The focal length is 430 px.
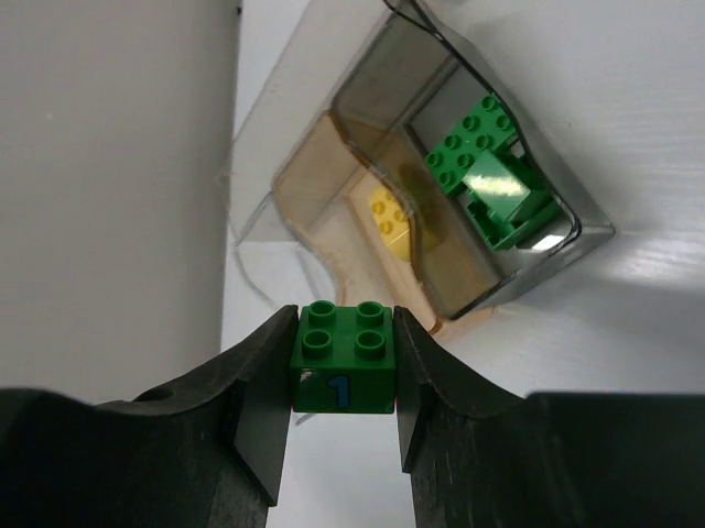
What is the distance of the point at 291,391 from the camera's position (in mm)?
126

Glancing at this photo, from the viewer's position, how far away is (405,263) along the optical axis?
31.4cm

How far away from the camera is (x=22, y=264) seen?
1.424ft

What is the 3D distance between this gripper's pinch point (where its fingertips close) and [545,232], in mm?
146

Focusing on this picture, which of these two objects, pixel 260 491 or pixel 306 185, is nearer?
pixel 260 491

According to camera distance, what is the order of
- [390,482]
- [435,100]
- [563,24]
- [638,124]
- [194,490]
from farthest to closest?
1. [390,482]
2. [435,100]
3. [563,24]
4. [638,124]
5. [194,490]

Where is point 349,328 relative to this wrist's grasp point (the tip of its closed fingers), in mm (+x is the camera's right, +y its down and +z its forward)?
(2, 3, -7)

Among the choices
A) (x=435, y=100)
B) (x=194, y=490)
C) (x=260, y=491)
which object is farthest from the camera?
(x=435, y=100)

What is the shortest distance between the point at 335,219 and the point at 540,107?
168 mm

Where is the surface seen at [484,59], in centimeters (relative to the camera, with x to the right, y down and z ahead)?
(7.3, -12.0, 25.7)

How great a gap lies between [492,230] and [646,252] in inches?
2.90

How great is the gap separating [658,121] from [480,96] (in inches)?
3.91

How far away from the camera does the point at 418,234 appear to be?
245mm

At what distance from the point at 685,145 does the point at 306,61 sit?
251 millimetres

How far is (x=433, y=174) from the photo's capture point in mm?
282

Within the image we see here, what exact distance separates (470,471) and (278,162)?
0.388 m

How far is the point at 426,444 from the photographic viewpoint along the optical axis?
67 millimetres

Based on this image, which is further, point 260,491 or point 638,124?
point 638,124

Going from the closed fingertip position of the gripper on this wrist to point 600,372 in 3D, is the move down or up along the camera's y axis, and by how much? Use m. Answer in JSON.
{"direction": "down", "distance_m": 0.039}

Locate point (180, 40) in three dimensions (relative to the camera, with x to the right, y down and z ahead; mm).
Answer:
(-211, -257, 497)

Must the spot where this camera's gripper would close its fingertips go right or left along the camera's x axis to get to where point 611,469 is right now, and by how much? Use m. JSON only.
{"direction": "right", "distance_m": 0.024}

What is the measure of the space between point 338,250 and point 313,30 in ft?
0.519

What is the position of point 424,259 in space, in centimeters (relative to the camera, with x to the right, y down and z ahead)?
(3.4, -0.1, 23.4)

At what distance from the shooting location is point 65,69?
432 mm

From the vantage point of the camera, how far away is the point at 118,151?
474mm

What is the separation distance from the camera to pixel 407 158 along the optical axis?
0.288 m
